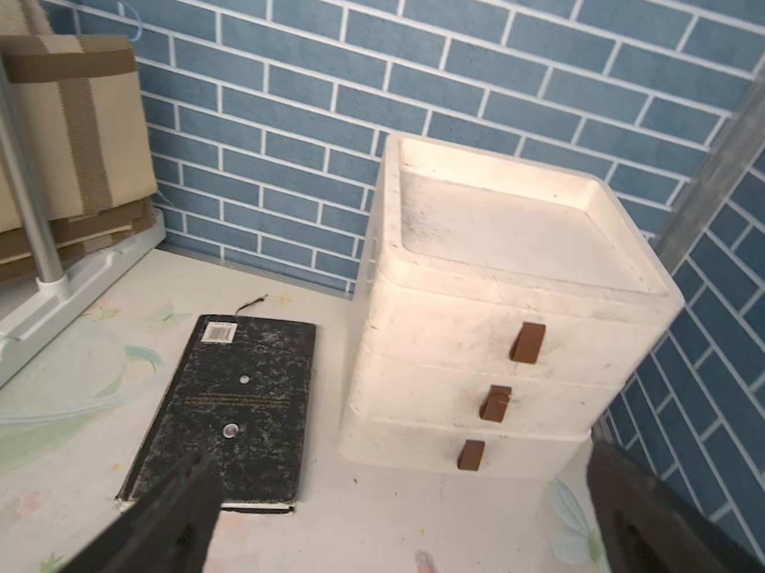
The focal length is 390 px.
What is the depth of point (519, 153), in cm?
51.1
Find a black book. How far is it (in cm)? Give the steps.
Pixel: (237, 401)
Opposite edges: (159, 405), (307, 421)
Size in the image = sqrt((307 - 159)^2 + (421 - 405)^2) = 149 px
Actual size ≈ 15.4 cm
Depth = focal length * actual size / size in the image = 390 * 15.4 / 149 = 40.3 cm
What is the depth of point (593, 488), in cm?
8.9
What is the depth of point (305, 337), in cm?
52.4
